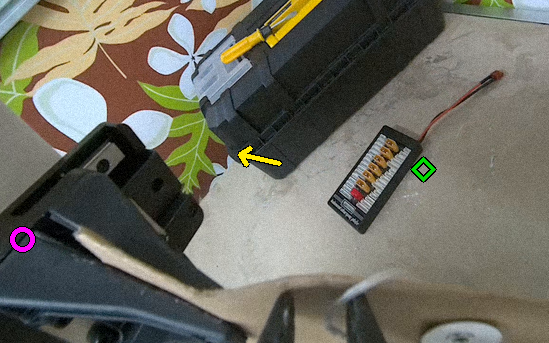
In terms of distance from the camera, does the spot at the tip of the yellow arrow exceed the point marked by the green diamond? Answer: yes
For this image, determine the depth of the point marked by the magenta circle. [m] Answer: roughly 0.125 m
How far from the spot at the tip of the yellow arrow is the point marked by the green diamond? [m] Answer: roughly 0.265 m
